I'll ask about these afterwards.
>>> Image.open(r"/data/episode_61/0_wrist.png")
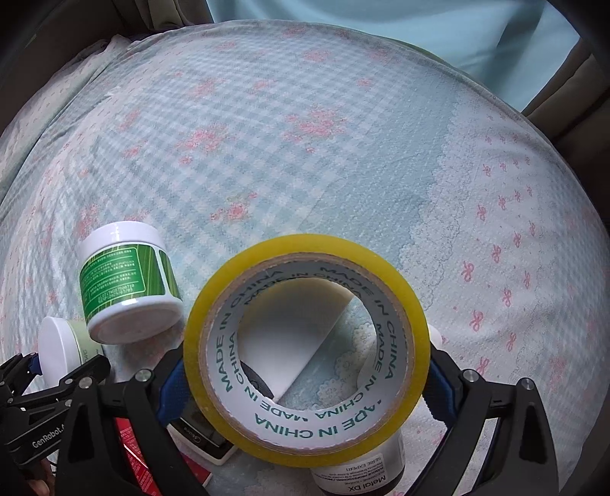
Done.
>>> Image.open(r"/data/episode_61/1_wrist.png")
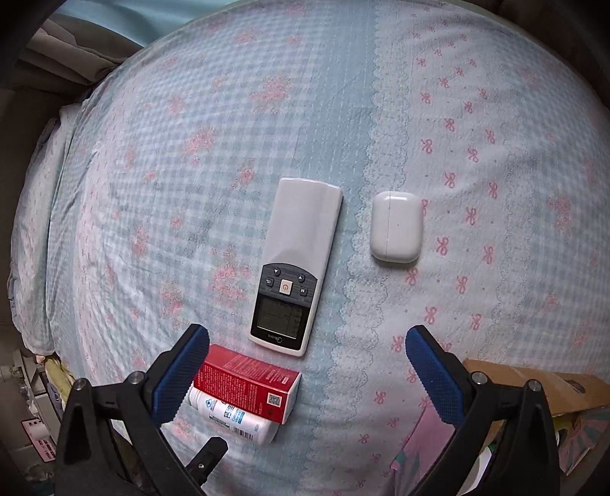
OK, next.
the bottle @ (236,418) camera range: 7.4 inches
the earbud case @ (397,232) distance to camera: 6.9 inches
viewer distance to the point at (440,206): 7.0 inches
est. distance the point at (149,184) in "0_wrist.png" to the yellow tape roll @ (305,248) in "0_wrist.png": 7.2 inches
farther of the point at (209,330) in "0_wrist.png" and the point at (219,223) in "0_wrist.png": The point at (219,223) in "0_wrist.png"
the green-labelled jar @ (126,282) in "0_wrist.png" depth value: 3.7 inches
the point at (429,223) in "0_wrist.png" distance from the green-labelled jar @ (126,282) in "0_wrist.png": 7.9 inches
